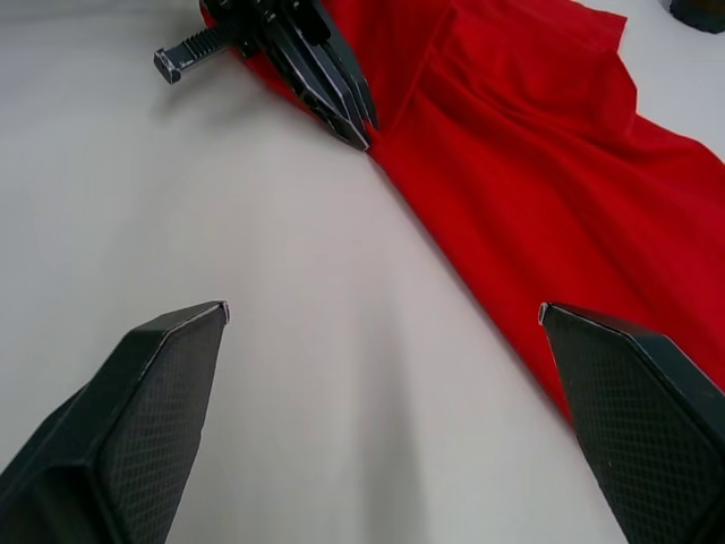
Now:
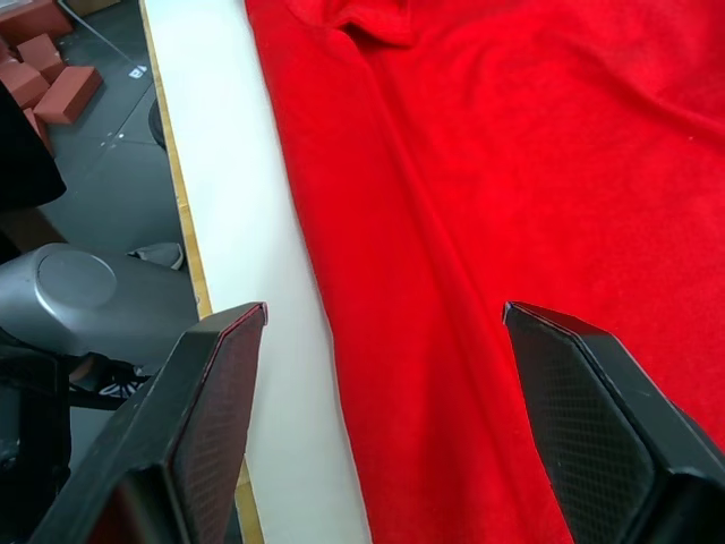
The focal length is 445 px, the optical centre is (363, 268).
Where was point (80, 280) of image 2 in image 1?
out of view
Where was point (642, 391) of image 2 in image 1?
on the gripper
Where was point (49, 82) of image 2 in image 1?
out of view
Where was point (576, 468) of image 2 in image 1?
on the gripper
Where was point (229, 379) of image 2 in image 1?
on the gripper
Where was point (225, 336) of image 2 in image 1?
on the gripper
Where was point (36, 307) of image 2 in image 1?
out of view
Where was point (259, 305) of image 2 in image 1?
on the gripper
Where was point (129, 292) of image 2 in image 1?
out of view
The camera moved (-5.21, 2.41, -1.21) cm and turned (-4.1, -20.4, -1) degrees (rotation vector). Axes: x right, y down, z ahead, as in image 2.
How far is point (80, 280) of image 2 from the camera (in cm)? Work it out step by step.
Same point in image 1: out of view, so can't triangulate
Depth by eye ≈ 33.2 cm
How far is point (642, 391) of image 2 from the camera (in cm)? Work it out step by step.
Same point in image 1: it moves with the camera, so can't triangulate
Depth by eye ≈ 6.3 cm
